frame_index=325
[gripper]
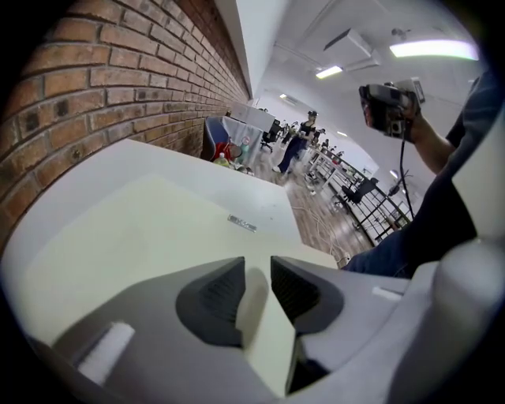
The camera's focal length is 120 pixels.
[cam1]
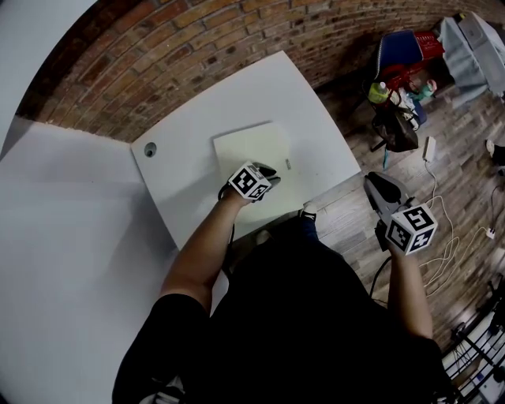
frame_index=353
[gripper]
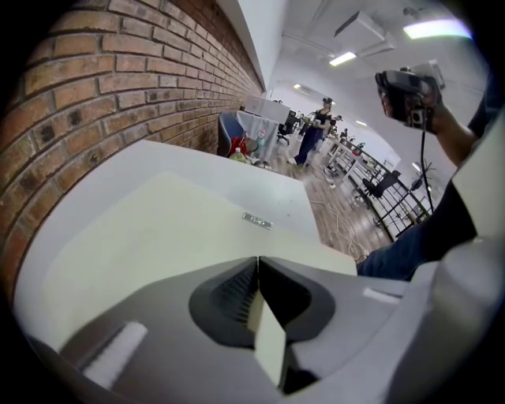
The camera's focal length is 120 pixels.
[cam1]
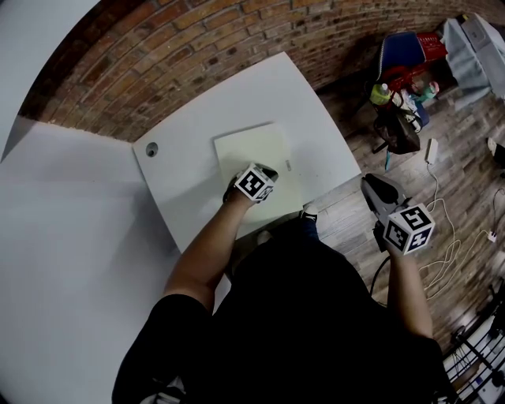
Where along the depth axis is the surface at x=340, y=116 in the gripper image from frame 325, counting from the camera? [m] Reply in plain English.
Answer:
The surface at x=340, y=116 in the gripper image from frame 325 sits about 2.99 meters away.
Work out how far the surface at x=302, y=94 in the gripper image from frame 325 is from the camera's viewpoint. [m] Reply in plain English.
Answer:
I'd estimate 3.06 meters.
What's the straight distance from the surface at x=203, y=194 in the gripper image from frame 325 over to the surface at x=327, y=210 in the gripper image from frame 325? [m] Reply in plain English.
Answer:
Straight line: 2.55 meters.
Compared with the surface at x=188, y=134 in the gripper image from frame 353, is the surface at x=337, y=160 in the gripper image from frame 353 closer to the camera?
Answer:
No.
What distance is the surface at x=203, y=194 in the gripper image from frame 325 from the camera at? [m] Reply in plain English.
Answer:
Somewhere near 0.24 meters.
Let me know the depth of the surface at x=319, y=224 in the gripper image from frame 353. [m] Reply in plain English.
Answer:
About 1.45 meters from the camera.
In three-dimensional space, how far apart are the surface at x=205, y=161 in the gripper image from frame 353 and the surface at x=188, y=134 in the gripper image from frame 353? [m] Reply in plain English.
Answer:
They're about 0.50 meters apart.
